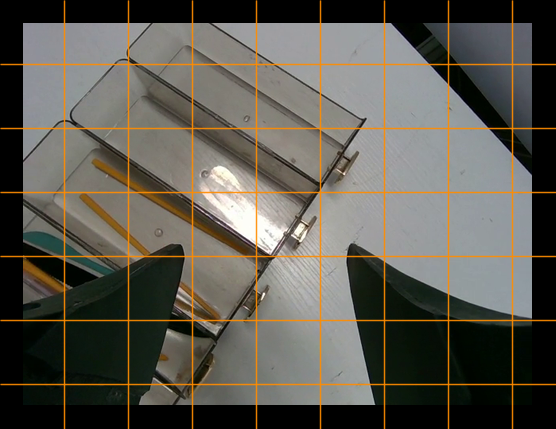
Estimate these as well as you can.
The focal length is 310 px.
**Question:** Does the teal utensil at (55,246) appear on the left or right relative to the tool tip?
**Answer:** left

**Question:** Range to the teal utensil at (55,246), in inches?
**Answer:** approx. 12.0 inches

